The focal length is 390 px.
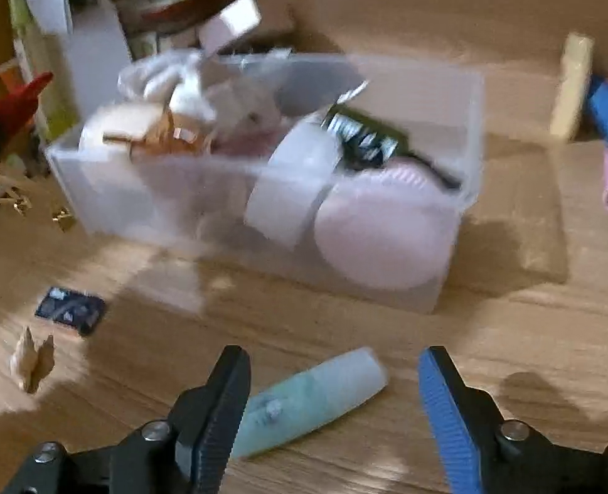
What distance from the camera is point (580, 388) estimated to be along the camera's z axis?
0.446ft

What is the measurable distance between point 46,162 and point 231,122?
0.30 metres

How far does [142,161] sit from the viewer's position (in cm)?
18.2

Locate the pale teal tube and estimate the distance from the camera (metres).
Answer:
(307, 408), 0.141 metres

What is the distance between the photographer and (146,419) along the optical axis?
0.515ft

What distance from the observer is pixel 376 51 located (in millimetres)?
358

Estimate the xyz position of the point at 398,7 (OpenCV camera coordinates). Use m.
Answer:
(0.087, -0.235, 0.319)

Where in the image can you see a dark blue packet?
(71,309)

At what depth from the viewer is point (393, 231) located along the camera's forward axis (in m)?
0.16

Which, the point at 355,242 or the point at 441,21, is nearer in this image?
the point at 355,242

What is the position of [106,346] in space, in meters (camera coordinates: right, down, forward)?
(-0.111, 0.054, 0.191)

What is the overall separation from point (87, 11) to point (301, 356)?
37.4 centimetres

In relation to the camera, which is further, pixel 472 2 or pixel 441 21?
pixel 441 21

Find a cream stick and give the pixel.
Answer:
(572,93)

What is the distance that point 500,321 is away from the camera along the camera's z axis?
0.17 m

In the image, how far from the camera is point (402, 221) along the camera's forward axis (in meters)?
0.15

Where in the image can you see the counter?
(557, 345)

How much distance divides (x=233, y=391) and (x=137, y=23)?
0.35m

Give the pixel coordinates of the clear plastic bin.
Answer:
(458, 198)

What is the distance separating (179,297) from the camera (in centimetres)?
21.1

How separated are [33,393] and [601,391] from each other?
11.66 inches

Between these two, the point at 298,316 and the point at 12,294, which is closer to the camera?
the point at 298,316
